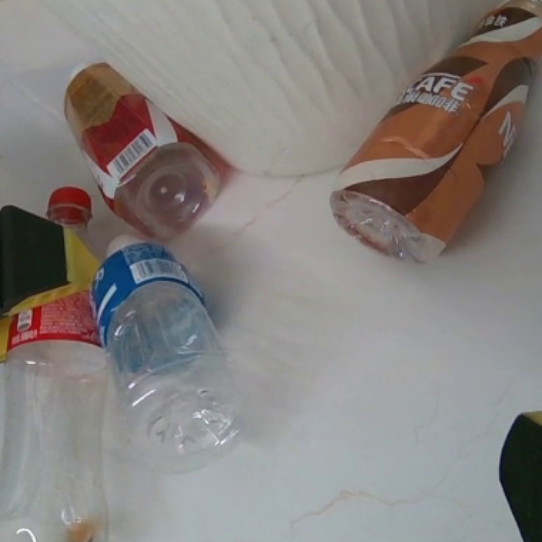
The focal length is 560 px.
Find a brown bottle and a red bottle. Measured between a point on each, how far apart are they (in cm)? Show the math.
Brown bottle: pixel (438, 136), depth ≈ 24.7 cm
Red bottle: pixel (131, 150), depth ≈ 34.1 cm
Gap across the image ≈ 15.1 cm
Depth gap = 34.1 − 24.7 = 9.4 cm
Distance = √(gap across the image² + depth gap²) = √(15.1² + 9.4²) = 17.8 cm
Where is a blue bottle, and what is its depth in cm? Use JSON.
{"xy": [154, 353], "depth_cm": 26.7}
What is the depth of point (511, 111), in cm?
25.8
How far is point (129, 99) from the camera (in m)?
0.37
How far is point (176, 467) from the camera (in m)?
0.27
